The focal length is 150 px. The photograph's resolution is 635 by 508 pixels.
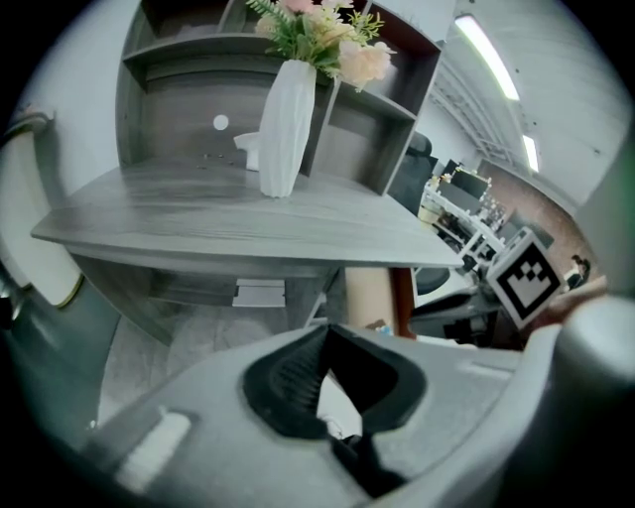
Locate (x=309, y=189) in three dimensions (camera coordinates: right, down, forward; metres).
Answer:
(-0.030, -0.142, 0.319)

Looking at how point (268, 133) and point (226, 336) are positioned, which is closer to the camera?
point (268, 133)

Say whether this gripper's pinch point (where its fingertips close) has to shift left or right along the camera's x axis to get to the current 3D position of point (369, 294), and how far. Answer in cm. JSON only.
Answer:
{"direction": "right", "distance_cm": 9.9}

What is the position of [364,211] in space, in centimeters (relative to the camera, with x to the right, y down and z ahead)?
(8.9, -8.6, 30.4)

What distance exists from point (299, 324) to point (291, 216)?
41.1 cm

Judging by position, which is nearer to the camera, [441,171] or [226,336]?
[226,336]

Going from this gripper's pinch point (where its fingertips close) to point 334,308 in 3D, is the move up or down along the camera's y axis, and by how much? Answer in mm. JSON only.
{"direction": "down", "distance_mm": 50}

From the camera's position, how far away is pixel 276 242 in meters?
0.160

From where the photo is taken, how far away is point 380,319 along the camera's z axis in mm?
309

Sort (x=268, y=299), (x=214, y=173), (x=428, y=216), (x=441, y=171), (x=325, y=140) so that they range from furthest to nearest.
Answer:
(x=441, y=171) > (x=428, y=216) > (x=268, y=299) > (x=325, y=140) > (x=214, y=173)

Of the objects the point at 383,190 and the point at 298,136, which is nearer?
the point at 298,136

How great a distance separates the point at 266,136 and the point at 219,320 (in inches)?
33.34

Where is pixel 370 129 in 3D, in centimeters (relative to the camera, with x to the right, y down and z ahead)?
(16.8, -43.0, 42.3)

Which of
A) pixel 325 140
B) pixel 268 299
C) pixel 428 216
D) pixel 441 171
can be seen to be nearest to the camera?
pixel 325 140

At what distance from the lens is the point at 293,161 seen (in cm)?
20.6

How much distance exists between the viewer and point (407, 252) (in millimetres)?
222

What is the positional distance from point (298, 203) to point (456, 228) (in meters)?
4.126

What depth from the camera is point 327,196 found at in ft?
1.022

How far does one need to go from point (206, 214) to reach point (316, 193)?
21.1 cm

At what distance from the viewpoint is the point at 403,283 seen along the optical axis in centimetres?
33.2

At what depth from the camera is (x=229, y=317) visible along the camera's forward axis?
691mm

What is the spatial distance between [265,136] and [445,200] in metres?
2.655

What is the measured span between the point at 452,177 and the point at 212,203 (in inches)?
117.62

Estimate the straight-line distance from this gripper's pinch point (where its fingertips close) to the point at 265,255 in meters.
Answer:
0.088

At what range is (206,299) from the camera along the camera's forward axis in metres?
0.484

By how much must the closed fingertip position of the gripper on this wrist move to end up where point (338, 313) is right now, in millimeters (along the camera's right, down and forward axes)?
(21, 53, 139)

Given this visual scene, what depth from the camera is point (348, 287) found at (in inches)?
12.20
